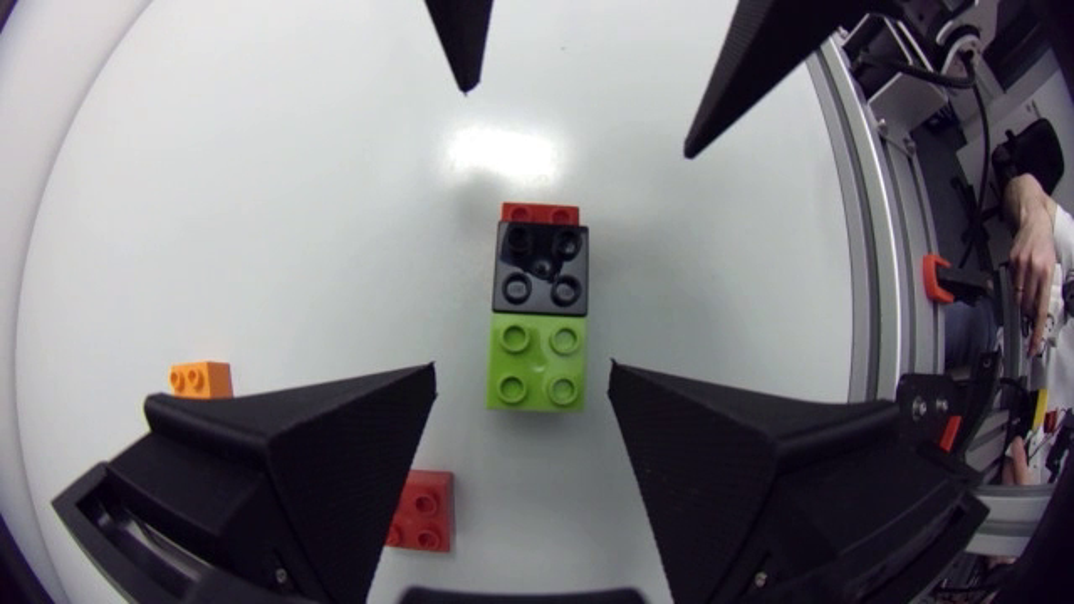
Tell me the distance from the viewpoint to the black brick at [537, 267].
126 millimeters
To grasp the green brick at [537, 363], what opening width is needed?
31 millimeters
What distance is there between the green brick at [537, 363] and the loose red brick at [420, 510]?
76 millimeters
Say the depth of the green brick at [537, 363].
119 millimeters
